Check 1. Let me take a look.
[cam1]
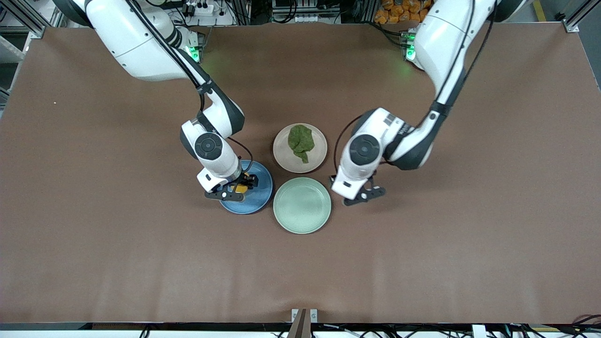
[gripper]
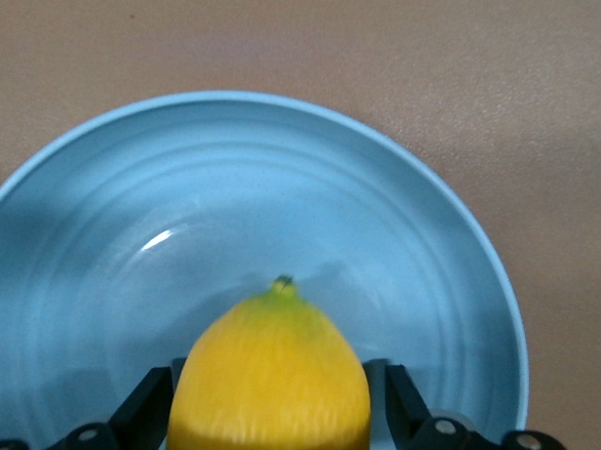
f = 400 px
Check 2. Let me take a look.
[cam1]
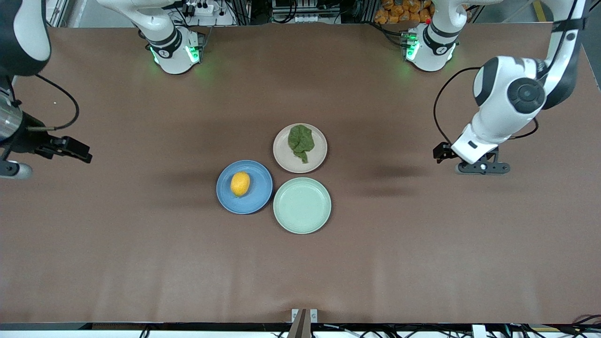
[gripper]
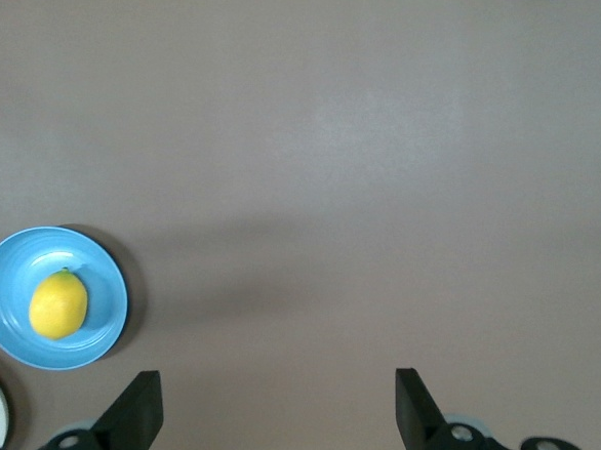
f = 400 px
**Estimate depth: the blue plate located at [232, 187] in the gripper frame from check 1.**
14.1 cm

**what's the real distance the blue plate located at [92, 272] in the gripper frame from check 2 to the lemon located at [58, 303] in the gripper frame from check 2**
6.3 cm

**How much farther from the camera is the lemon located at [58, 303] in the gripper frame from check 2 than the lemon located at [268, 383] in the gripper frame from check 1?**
38.9 cm

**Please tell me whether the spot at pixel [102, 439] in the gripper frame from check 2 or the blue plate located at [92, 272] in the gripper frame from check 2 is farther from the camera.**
the blue plate located at [92, 272] in the gripper frame from check 2

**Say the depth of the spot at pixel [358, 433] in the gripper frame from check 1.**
10.8 cm

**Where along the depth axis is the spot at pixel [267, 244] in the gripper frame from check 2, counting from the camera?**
54.2 cm

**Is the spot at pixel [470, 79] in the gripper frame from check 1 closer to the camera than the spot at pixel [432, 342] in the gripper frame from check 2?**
yes

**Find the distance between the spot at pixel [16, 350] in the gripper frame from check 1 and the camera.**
14.4 cm

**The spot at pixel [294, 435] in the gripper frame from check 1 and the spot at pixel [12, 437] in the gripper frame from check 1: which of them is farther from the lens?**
the spot at pixel [12, 437] in the gripper frame from check 1

